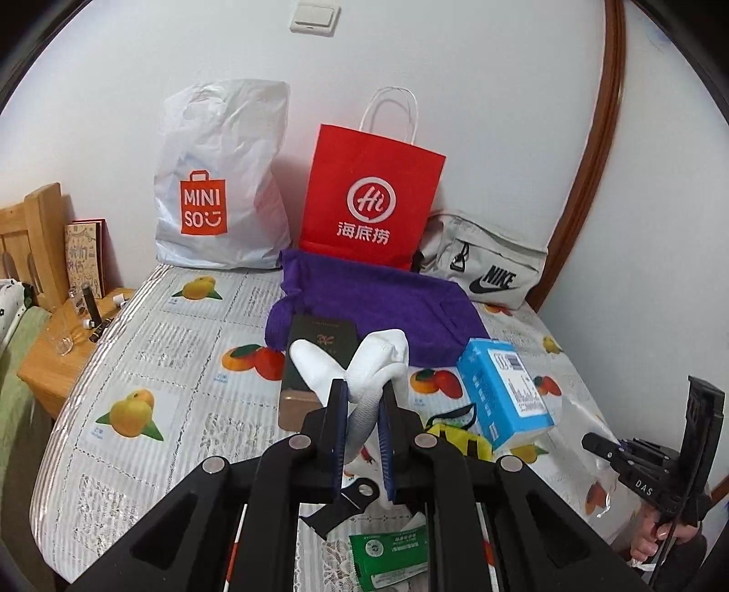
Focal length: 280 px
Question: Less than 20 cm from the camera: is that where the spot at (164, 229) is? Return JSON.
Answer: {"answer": false}

